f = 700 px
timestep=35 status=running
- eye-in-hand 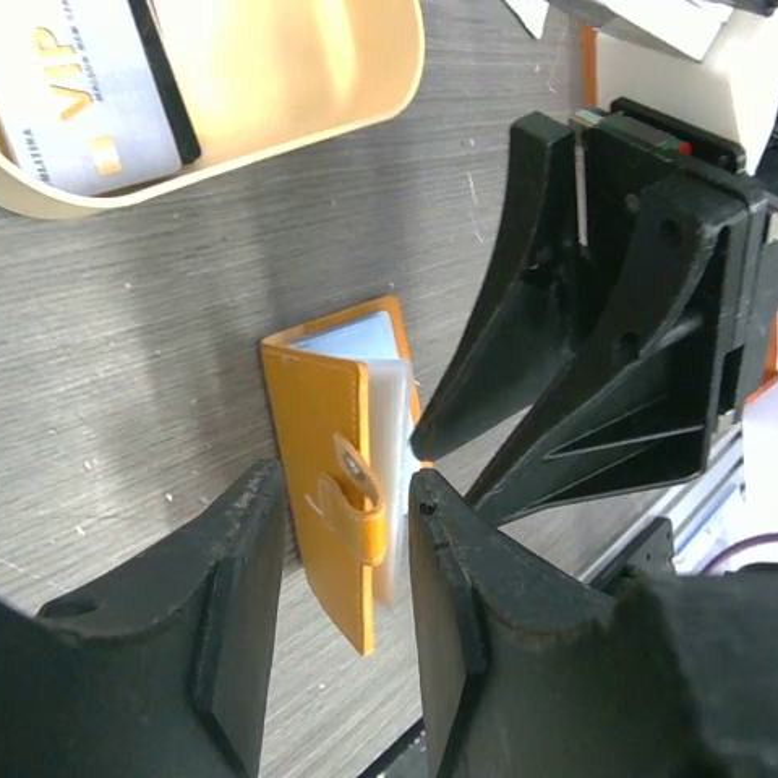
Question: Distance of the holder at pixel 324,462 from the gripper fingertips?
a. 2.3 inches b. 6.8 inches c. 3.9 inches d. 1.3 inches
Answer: c

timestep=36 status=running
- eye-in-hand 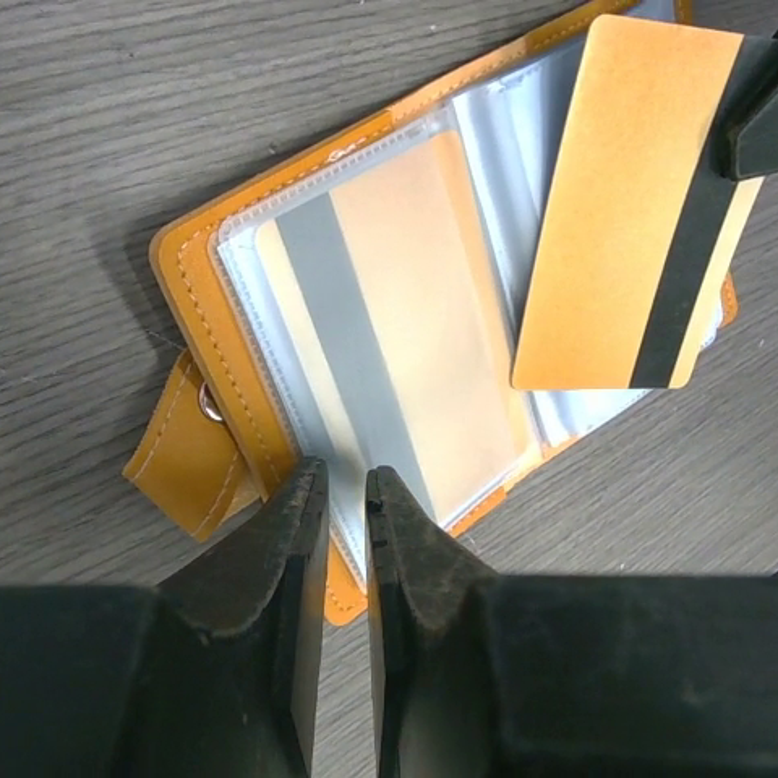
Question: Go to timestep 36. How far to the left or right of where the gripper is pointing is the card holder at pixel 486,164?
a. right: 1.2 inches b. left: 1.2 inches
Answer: a

